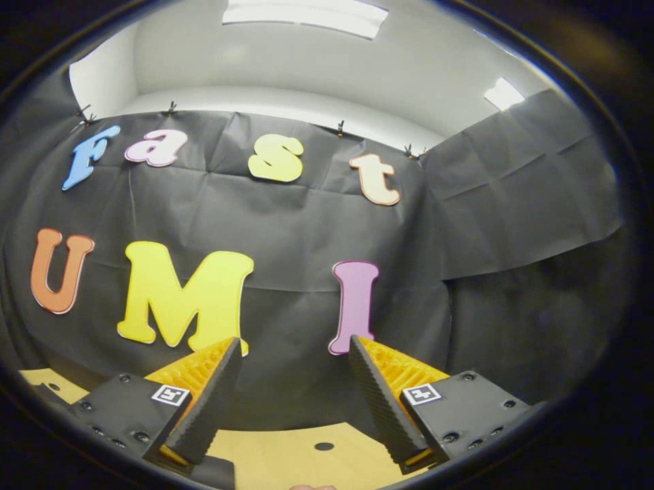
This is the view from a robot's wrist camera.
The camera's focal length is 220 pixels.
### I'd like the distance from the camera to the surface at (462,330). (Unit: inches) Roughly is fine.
27

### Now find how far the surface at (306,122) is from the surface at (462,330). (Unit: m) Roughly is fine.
1.19

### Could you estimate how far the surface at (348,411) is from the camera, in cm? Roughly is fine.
52

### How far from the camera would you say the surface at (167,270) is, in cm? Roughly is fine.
42

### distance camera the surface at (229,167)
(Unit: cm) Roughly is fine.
61

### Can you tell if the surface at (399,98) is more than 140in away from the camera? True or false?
False

